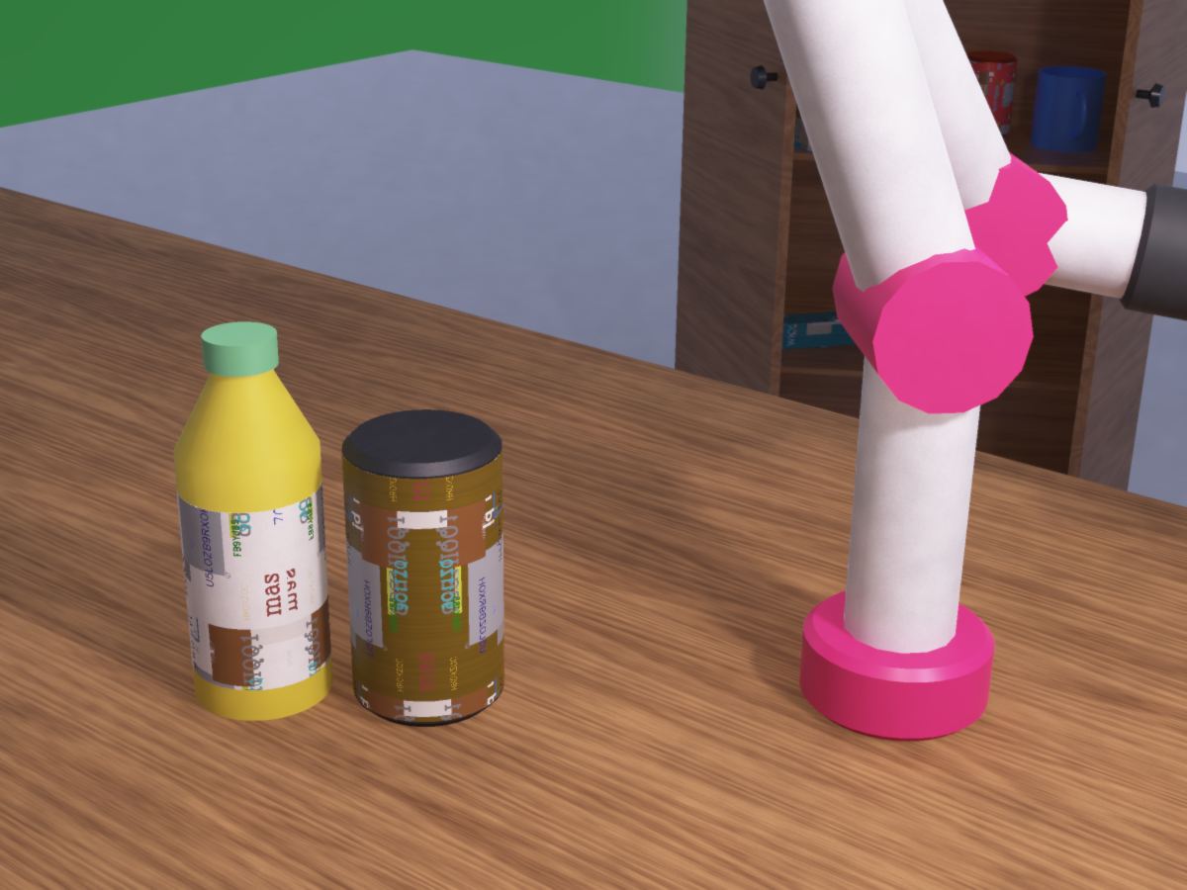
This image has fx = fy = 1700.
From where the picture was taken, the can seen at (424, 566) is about 687 mm away.
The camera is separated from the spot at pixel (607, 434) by 1023 mm.
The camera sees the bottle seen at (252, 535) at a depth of 690 mm.
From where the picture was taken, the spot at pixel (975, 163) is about 722 mm away.
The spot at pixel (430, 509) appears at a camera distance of 678 mm.
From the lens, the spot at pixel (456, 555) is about 689 mm away.
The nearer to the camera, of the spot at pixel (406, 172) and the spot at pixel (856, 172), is the spot at pixel (856, 172).
